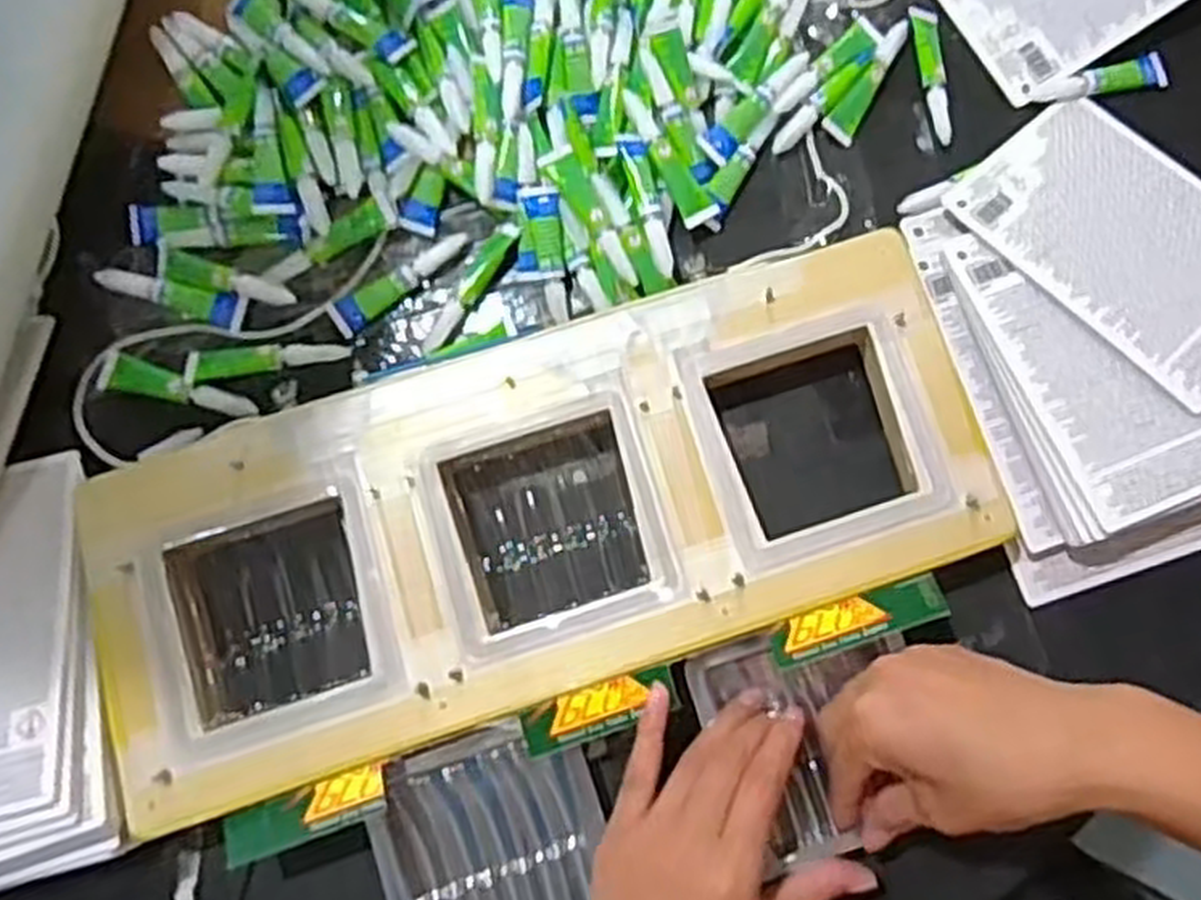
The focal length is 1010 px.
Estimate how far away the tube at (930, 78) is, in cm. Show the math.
Endpoints: (920, 7), (943, 149)
True span ≈ 8.2 cm
Span in pixels = √((943 - 920)² + (149 - 7)²) = 144 px
Distance from the camera = focal length × true span / span in pixels = 1010 × 8.2 / 144 = 57.5 cm
